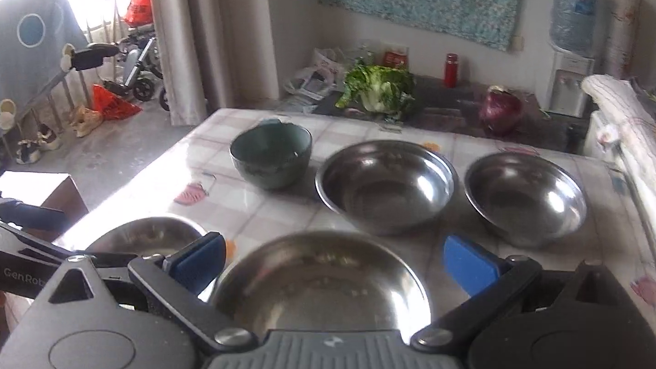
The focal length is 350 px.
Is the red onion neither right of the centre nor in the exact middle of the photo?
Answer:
no
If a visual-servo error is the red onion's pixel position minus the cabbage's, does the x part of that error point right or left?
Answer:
right
